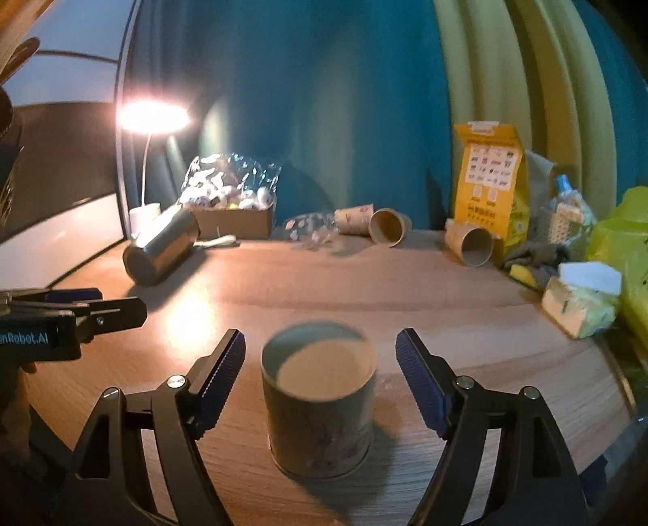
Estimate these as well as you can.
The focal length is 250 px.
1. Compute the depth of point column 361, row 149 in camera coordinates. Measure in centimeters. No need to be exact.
around 53 centimetres
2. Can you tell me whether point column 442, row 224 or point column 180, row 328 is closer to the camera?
point column 180, row 328
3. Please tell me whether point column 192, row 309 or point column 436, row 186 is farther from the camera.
point column 436, row 186
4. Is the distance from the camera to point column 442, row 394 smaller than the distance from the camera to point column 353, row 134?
yes
